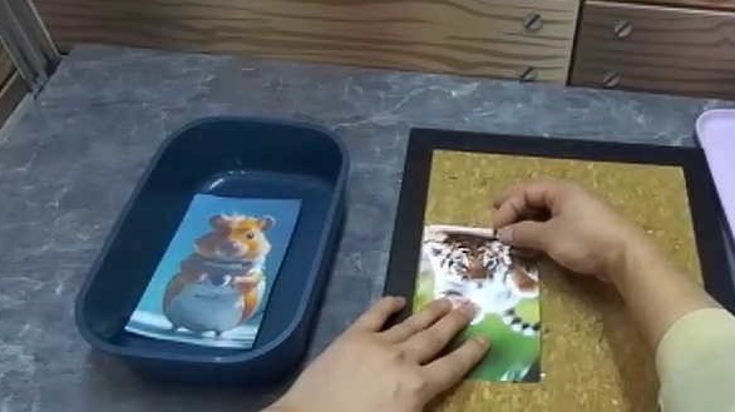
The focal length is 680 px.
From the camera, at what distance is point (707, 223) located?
1.939 feet

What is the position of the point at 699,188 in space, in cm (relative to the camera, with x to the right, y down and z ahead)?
(32.1, -1.9, 62.0)

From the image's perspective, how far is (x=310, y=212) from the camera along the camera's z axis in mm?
645

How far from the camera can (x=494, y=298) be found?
22.16 inches

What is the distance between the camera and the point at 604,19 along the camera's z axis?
27.05 inches

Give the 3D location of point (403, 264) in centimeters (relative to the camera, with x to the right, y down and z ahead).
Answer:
(3.2, 5.0, 58.5)

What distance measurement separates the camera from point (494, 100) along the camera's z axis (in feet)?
2.43

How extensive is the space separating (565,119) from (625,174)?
10.3 cm

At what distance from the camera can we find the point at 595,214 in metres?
0.51

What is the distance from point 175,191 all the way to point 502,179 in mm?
293

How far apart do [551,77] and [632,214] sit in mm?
213

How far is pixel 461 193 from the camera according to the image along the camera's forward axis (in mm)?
641

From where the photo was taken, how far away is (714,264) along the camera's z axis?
22.11 inches

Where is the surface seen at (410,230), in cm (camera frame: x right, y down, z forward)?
(4.0, 2.2, 61.2)

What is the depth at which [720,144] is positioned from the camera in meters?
0.65
